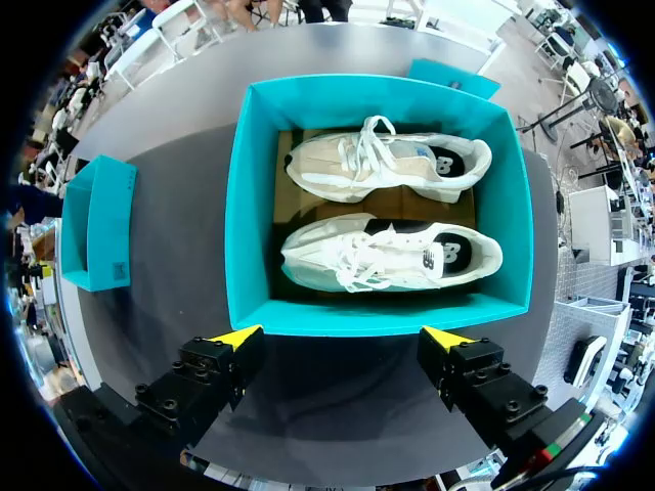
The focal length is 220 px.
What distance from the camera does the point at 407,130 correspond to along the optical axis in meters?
0.31

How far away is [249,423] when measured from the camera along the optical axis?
1.127 ft

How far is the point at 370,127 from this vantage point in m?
0.21

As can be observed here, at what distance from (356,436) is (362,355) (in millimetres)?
228

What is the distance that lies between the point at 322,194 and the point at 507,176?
28.2 cm

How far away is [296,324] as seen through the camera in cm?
21.1

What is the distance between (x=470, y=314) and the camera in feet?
0.71

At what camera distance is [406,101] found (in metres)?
0.24

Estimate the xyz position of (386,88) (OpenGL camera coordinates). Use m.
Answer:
(0.057, 0.211, -0.215)

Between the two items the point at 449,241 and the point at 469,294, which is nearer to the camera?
the point at 449,241

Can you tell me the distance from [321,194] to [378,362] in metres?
0.30

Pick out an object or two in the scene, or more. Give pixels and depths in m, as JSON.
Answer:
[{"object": "open-topped teal cardboard shoebox", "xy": [246, 205], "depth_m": 0.228}]

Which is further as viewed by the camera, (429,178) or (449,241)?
(449,241)

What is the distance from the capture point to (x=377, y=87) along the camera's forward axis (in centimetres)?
21.5

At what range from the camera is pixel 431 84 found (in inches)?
7.70

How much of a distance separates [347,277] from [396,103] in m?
0.25

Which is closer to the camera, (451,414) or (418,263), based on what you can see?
(418,263)

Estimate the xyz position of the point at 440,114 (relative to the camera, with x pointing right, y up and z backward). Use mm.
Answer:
(150, 210, -254)
